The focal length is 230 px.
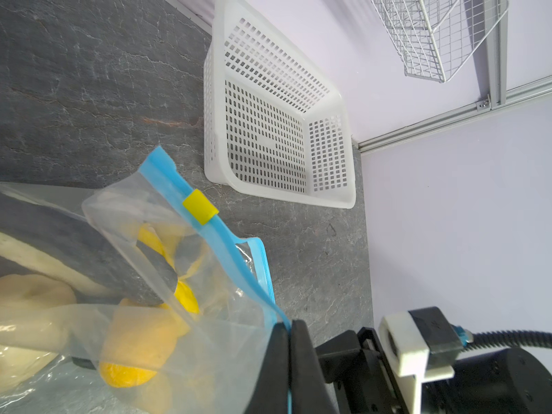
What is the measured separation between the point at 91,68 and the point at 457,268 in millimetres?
894

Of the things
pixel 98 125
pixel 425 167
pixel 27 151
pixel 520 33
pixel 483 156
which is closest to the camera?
pixel 27 151

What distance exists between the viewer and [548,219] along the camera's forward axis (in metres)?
0.549

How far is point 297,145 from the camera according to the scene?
0.546m

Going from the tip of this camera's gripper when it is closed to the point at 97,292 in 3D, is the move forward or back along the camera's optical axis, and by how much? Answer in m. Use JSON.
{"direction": "forward", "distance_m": 0.148}

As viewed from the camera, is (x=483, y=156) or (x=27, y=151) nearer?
(x=27, y=151)

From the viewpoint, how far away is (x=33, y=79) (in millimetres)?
243

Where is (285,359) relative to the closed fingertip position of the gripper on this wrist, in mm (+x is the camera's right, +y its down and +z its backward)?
(0, -5, 21)

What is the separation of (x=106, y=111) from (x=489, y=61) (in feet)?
2.309

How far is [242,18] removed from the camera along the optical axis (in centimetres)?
34.3

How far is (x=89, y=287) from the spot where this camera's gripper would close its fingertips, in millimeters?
240

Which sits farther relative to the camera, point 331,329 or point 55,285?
point 331,329

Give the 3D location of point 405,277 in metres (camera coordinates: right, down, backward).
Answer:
(0.421, 0.213, -0.744)

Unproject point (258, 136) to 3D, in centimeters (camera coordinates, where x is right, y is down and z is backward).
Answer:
(-3.3, -12.8, -45.3)

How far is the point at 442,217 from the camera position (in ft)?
2.279

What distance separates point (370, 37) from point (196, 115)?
37.7 centimetres

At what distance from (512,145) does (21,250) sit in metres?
0.966

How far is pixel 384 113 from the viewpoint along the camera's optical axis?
27.48 inches

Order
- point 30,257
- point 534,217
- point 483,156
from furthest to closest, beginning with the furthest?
point 483,156 > point 534,217 > point 30,257

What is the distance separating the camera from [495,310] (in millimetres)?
596

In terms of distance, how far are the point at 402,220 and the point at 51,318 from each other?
0.832m

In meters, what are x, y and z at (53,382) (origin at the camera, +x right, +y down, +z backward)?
(-0.206, 0.151, -0.225)

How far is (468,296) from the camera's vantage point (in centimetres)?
63.6

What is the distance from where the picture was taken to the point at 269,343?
0.083m

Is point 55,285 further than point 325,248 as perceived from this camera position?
No

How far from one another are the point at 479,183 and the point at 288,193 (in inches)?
25.13

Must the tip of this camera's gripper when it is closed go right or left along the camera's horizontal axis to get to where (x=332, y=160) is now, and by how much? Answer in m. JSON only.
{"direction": "right", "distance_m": 0.130}
